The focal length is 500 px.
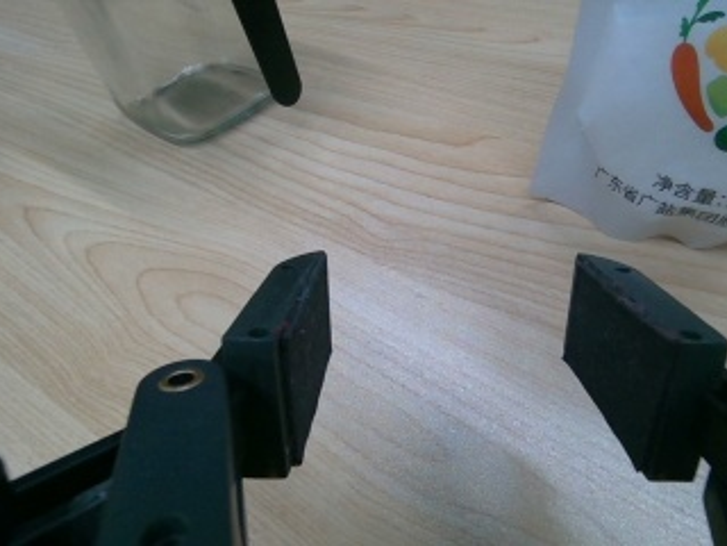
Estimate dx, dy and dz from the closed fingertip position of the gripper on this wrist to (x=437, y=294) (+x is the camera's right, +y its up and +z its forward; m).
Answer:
(0.005, 0.000, 0.047)

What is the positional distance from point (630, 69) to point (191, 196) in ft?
0.55

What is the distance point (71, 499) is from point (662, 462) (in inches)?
3.22

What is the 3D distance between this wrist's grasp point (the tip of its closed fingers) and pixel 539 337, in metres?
0.05

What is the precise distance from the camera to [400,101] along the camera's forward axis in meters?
0.24

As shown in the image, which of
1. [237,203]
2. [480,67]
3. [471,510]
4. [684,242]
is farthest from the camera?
[480,67]

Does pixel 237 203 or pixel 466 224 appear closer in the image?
pixel 466 224

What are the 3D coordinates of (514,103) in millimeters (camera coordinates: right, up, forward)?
(70, 79, 224)

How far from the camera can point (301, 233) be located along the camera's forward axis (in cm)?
18.6

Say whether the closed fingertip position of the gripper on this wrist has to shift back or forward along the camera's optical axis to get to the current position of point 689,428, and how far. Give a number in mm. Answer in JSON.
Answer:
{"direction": "back", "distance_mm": 43}

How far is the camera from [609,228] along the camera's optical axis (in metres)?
0.16

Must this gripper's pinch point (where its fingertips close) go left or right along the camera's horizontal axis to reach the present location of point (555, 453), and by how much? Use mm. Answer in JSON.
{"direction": "right", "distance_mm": 29}

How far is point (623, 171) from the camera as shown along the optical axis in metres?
0.14

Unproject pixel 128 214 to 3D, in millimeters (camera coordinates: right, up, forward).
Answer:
(-94, 23, 207)

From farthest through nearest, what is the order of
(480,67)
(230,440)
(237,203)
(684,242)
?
(480,67) > (237,203) > (684,242) > (230,440)

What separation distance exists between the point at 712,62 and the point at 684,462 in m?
0.10

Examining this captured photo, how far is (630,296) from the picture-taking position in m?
0.08

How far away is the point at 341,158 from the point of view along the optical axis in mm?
214

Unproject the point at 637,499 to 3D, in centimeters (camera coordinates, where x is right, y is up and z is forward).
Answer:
(6.4, -5.3, 11.0)

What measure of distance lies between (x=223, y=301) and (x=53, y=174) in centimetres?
12.6

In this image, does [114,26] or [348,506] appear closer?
[348,506]

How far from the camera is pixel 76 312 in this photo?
17.6 centimetres

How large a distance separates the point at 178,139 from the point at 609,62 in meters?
0.19

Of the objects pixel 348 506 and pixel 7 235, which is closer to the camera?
pixel 348 506

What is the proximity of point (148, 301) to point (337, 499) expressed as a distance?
9.6cm

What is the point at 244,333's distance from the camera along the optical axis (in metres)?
0.07

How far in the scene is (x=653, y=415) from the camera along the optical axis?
0.230ft
